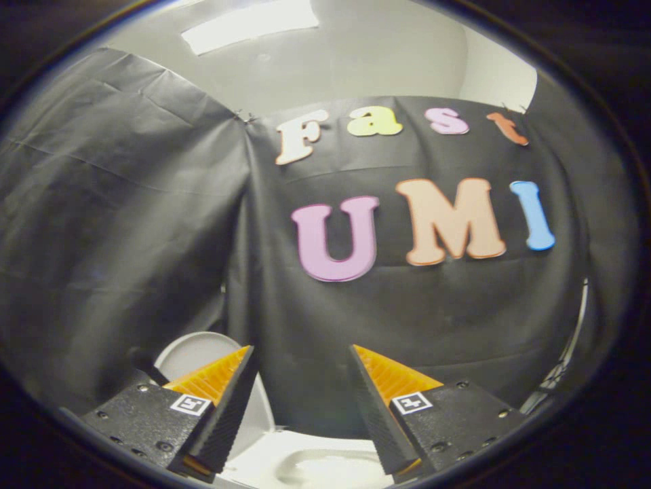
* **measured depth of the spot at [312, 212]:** 769 mm
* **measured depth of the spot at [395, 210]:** 681 mm
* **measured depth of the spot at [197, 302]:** 581 mm
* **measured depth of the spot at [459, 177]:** 634 mm
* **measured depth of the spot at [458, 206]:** 620 mm
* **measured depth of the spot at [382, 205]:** 698 mm
